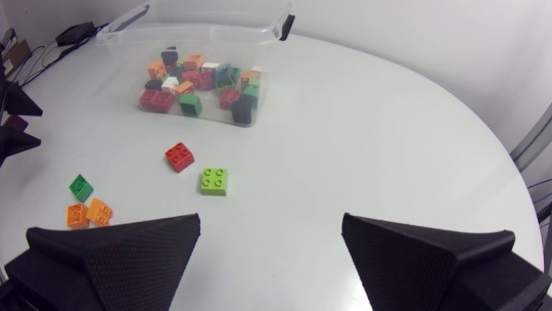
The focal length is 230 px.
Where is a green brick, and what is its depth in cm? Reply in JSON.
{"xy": [216, 175], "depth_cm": 29.8}
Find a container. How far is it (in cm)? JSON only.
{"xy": [191, 43], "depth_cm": 24.4}
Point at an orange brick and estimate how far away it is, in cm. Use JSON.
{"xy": [80, 208], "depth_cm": 24.8}
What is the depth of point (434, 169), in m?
0.352
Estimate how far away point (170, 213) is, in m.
0.281
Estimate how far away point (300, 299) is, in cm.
23.0
